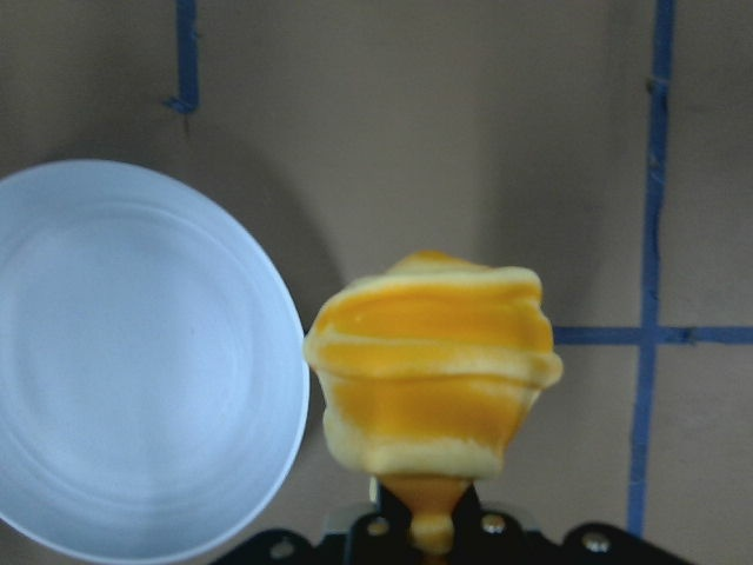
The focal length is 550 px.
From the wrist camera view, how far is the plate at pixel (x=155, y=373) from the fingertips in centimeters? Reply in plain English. The gap between the jaw tips and the plate is about 18.0 cm.
